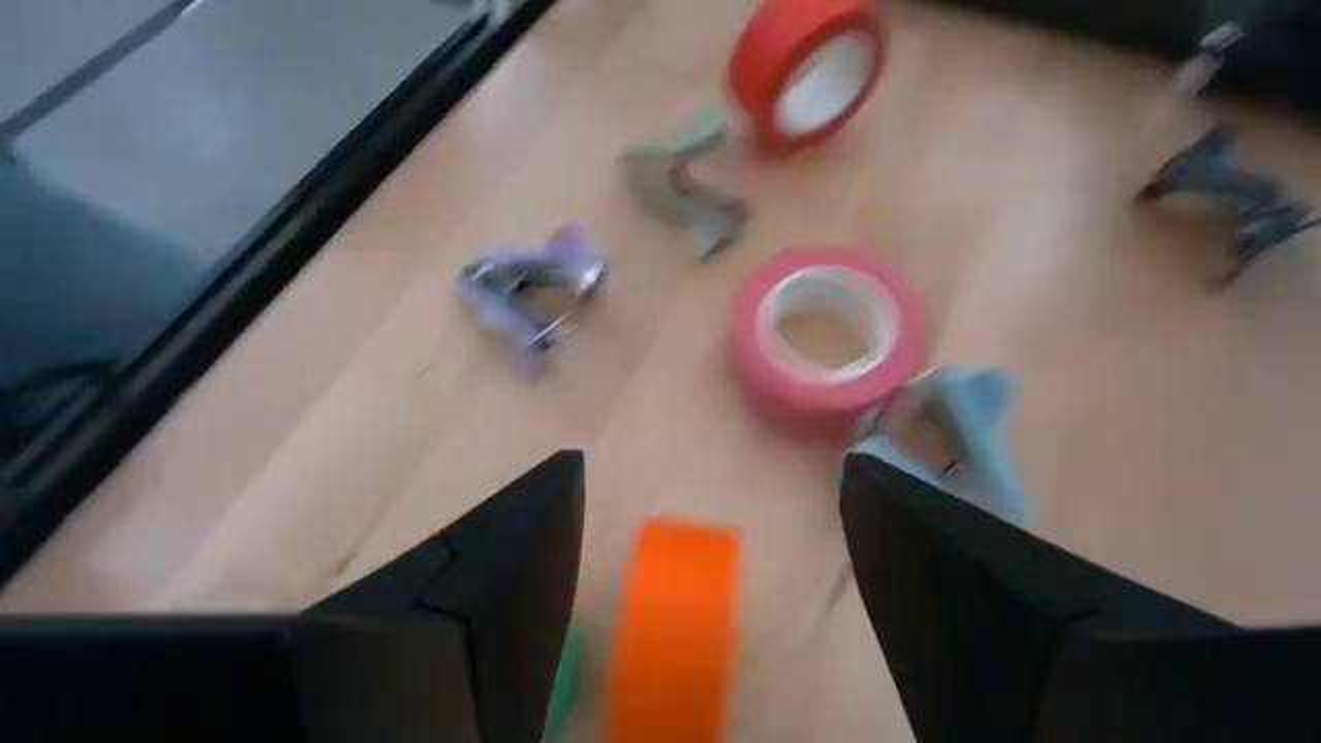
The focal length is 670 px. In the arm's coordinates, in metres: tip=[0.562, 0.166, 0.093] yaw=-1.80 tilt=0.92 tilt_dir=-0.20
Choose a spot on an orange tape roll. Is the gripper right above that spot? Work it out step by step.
Orange tape roll: at (671, 649)
Spot straight below the gripper: (712, 563)
Error right in the picture ≈ -0.009 m
Error up in the picture ≈ -0.018 m
Picture right, in the arm's axes = (cos(yaw), sin(yaw)) = (cos(-1.80), sin(-1.80)) = (-0.227, -0.974)
Picture up, in the arm's axes = (-sin(yaw), cos(yaw)) = (0.974, -0.227)
Move = error right × picture right + error up × picture up = -0.009 × (-0.227, -0.974) + (-0.018) × (0.974, -0.227) = (-0.015, 0.013) m
New position = tip + move = (0.562, 0.166) + (-0.015, 0.013) = (0.547, 0.179) m
Distance to move = √((-0.015)² + 0.013²) = 0.01985 m
Lined up (within 0.02 m)? 0.01985 < 0.02, so yes
